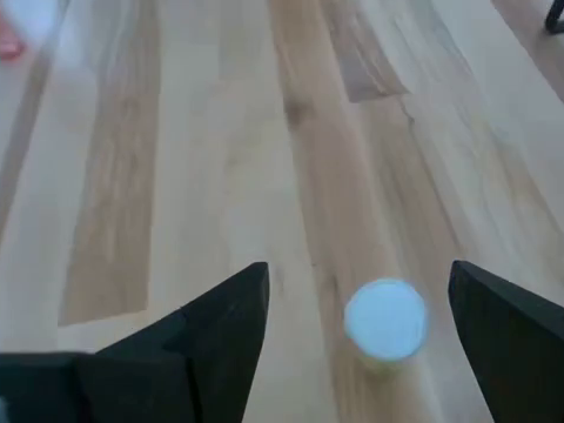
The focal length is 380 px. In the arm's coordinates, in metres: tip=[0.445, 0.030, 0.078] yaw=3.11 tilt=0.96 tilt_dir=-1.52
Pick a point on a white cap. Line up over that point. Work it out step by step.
White cap: at (384, 310)
Going straight down, the gripper lands at: (363, 301)
Gap right in the image ≈ 0.007 m
Gap up in the image ≈ -0.004 m
Image right, in the arm's axes = (cos(yaw), sin(yaw)) = (cos(3.11), sin(3.11)) = (-1.000, 0.032)
Image up, in the arm's axes = (-sin(yaw), cos(yaw)) = (-0.032, -1.000)
Move = gap right × image right + gap up × image up = 0.007 × (-1.000, 0.032) + (-0.004) × (-0.032, -1.000) = (-0.007, 0.004) m
New position = tip + move = (0.445, 0.030) + (-0.007, 0.004) = (0.438, 0.034) m
Length of the move = √((-0.007)² + 0.004²) = 0.008 m
Lined up before the move (within 0.02 m)? 0.008 < 0.02, so yes
